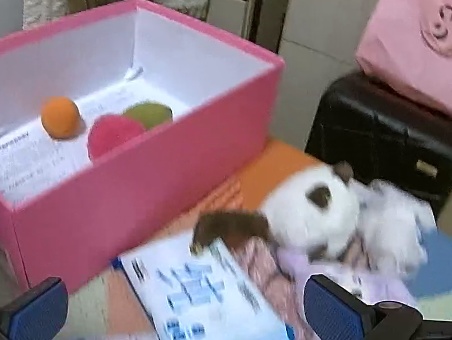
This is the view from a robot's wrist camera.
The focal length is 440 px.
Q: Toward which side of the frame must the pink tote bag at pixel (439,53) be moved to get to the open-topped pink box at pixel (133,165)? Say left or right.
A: left
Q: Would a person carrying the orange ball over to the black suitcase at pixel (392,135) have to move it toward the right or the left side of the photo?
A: right
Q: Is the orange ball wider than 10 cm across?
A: no
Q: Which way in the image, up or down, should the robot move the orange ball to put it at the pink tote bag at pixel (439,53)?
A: up
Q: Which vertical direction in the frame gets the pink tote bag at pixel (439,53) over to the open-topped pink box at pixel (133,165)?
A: down
